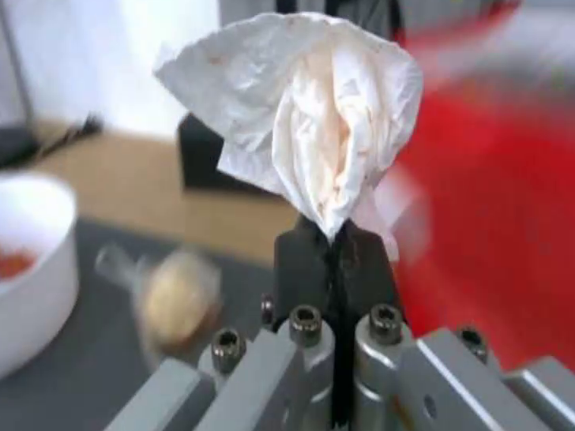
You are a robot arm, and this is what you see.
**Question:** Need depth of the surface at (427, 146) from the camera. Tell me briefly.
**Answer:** 0.158 m.

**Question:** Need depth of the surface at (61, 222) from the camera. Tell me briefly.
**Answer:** 0.493 m.

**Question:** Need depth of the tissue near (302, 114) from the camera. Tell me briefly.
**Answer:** 0.122 m.

